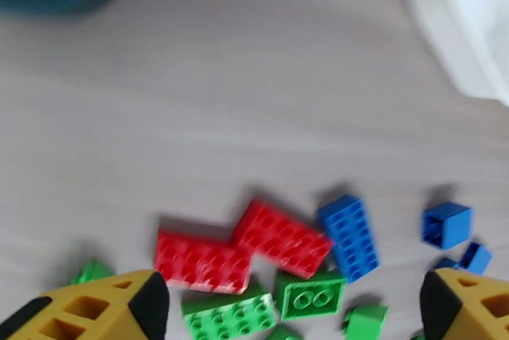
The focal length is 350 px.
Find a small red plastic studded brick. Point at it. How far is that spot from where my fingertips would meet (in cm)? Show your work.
Where the fingertips would meet: pixel (293, 298), depth ≈ 9.0 cm
Small red plastic studded brick: pixel (267, 232), depth ≈ 22.1 cm
Ahead = object depth - fingertip depth = 22.1 - 9.0 = 13.1 cm
Right of the fingertips ≈ -1.4 cm
Down from the fingertips ≈ 1.9 cm
Total distance = √(ahead² + right² + down²) = √(13.1² + (-1.4)² + 1.9²) = 13.3 cm
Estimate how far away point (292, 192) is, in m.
0.25
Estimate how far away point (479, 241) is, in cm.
33.7
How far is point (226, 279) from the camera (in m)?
0.21
